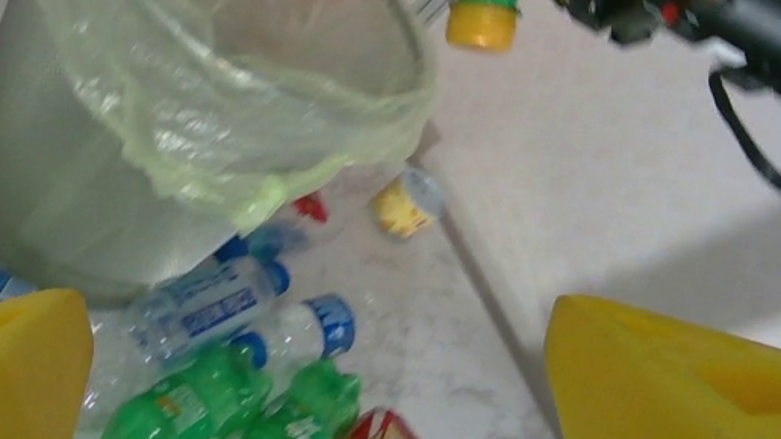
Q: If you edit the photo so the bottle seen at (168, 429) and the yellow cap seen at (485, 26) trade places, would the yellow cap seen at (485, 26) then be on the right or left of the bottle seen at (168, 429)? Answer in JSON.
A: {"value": "left"}
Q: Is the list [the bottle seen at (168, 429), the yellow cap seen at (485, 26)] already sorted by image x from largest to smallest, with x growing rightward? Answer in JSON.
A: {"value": "no"}
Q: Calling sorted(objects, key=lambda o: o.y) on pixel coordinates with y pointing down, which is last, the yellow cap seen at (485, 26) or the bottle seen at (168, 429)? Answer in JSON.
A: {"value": "the bottle"}
